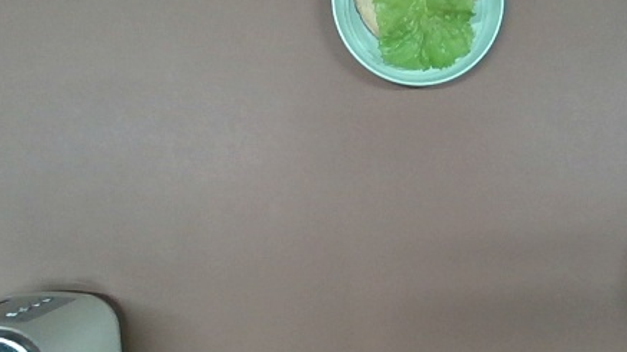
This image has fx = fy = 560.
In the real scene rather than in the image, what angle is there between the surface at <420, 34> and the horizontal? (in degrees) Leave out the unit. 16
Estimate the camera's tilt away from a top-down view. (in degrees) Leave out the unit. 3
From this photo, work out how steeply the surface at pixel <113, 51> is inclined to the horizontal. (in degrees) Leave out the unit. 0
